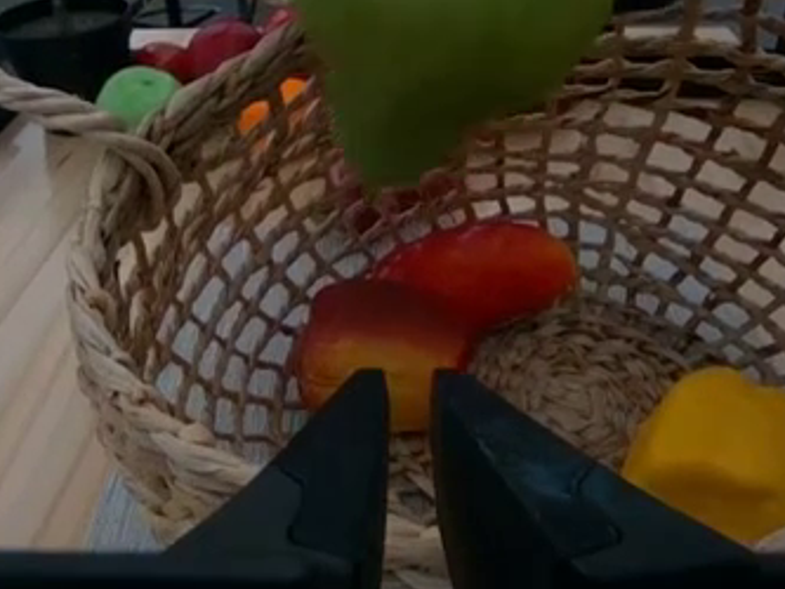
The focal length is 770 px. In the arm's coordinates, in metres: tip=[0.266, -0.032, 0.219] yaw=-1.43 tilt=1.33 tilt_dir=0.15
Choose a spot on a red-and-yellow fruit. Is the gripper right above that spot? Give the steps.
Red-and-yellow fruit: at (383, 328)
Where the gripper would land: below the image
Error right in the image ≈ -0.001 m
Error up in the image ≈ 0.166 m
Image right, in the arm's axes = (cos(yaw), sin(yaw)) = (cos(-1.43), sin(-1.43)) = (0.140, -0.990)
Image up, in the arm's axes = (-sin(yaw), cos(yaw)) = (0.990, 0.140)
Move = error right × image right + error up × image up = -0.001 × (0.140, -0.990) + 0.166 × (0.990, 0.140) = (0.164, 0.024) m
Goal = tip + move = (0.266, -0.032) + (0.164, 0.024) = (0.430, -0.008) m
Length of the move = √(0.164² + 0.024²) = 0.166 m
Lined up (within 0.02 m)? 0.166 ≥ 0.02, so no
